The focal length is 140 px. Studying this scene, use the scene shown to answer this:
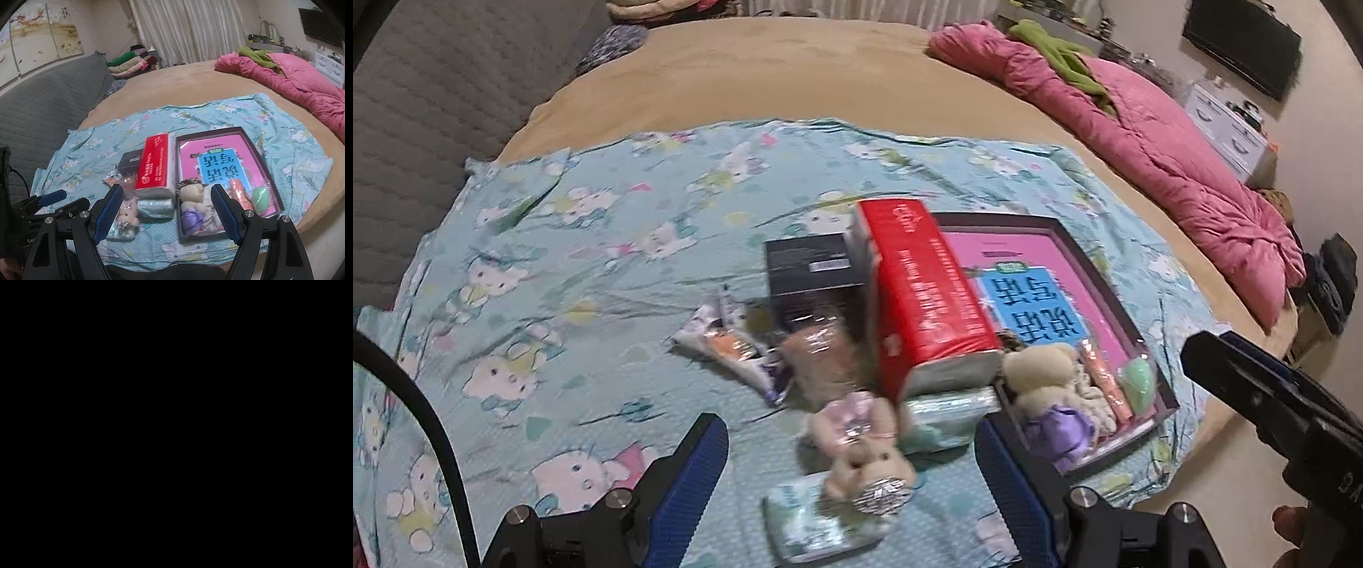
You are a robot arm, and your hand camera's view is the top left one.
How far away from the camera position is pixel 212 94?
0.731 meters

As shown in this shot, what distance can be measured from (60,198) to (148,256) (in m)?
0.217

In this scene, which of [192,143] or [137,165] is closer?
[137,165]

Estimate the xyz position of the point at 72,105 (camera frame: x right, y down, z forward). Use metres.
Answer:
(-0.805, -0.296, 0.878)

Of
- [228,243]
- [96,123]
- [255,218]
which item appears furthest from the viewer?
[96,123]

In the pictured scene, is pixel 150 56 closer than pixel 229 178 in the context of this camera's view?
No

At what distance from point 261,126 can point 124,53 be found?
9.016 feet

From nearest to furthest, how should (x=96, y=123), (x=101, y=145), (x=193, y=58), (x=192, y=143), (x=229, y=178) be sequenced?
(x=229, y=178)
(x=192, y=143)
(x=101, y=145)
(x=96, y=123)
(x=193, y=58)

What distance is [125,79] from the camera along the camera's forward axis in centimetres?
165.2

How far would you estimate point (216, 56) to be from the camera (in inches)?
98.06

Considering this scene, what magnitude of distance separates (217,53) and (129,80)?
2.068 meters

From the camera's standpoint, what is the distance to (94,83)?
1243 mm

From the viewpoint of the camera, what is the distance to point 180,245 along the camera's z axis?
0.717ft

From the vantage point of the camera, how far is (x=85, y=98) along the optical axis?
1054 millimetres

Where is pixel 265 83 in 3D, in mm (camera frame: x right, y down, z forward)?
(607, -376, 695)

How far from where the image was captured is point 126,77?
177.5cm

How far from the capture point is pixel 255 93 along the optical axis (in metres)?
0.652

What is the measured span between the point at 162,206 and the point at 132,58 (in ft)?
6.545

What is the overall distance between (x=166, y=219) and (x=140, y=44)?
2.971 meters

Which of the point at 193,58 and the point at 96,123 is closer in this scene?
the point at 96,123

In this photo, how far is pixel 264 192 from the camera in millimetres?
222

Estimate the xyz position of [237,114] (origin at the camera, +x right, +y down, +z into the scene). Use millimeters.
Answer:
(277, -112, 530)

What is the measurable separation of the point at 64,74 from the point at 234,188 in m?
1.404
